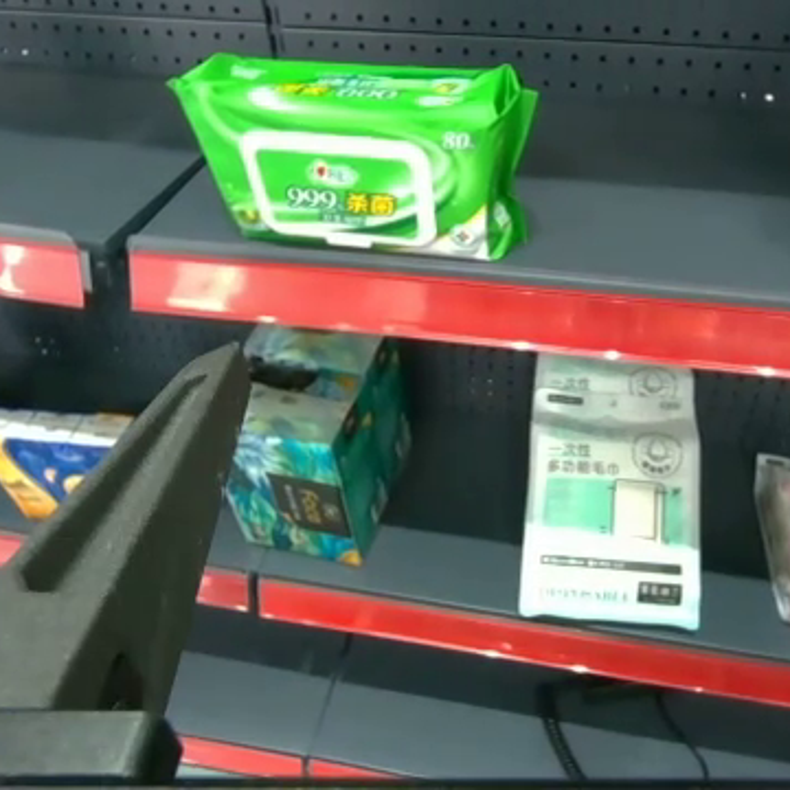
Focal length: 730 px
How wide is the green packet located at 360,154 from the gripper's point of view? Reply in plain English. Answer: A grasp on the green packet located at 360,154 requires a jaw opening of about 10.4 centimeters.
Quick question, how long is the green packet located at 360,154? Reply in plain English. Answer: The real-world length of the green packet located at 360,154 comes to approximately 17.9 centimeters.
